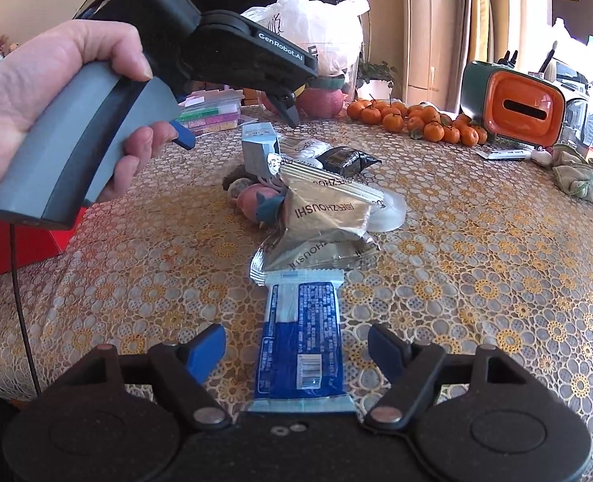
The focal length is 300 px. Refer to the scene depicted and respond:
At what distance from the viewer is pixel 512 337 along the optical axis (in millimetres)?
151

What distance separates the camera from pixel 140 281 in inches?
8.35

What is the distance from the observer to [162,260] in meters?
0.23

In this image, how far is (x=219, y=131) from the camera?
0.51m

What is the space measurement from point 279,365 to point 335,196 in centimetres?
12.5

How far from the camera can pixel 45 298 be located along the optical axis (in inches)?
7.85

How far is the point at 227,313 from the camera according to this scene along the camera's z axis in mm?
185

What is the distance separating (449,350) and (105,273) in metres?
0.27

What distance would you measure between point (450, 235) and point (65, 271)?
0.36 m

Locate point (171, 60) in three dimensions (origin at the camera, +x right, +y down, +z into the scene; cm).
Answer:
(-7.2, -10.5, 14.0)

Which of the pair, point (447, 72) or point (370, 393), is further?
point (447, 72)

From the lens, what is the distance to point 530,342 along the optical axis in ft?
0.48

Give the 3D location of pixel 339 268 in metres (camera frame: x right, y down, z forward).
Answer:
(0.030, 0.019, 0.207)

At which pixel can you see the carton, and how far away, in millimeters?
[259,146], 231 millimeters

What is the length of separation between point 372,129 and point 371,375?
429mm

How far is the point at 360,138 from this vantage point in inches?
17.19

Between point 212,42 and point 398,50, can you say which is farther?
point 398,50

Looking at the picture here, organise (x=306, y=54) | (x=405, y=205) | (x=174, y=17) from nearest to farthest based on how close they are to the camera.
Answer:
(x=174, y=17) < (x=306, y=54) < (x=405, y=205)
